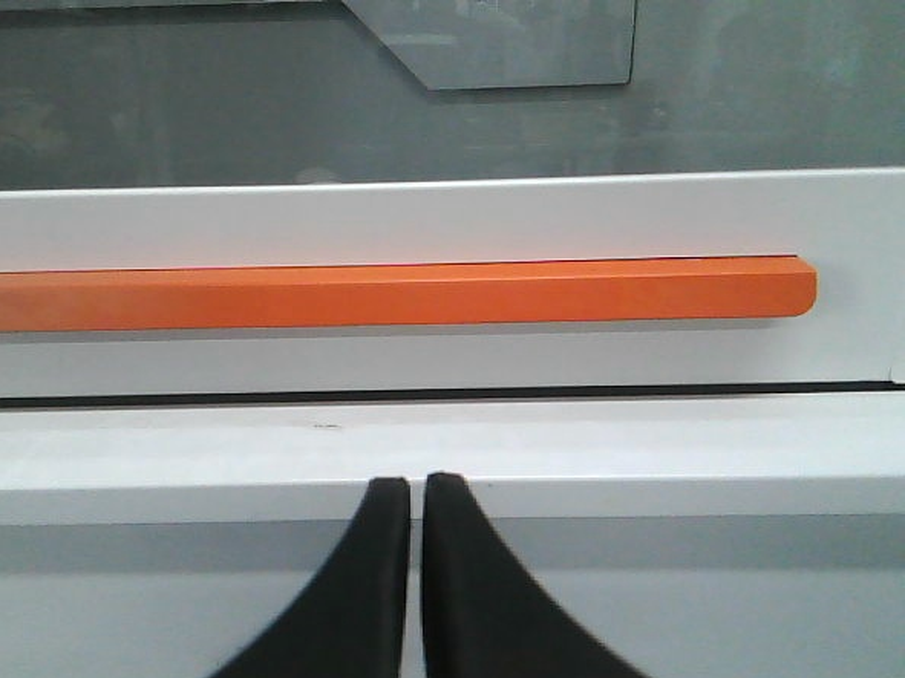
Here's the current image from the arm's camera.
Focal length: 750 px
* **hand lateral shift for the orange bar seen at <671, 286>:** 11.4 cm to the right
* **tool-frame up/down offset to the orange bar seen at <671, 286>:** 2.6 cm down
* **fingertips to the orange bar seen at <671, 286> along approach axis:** 22.1 cm
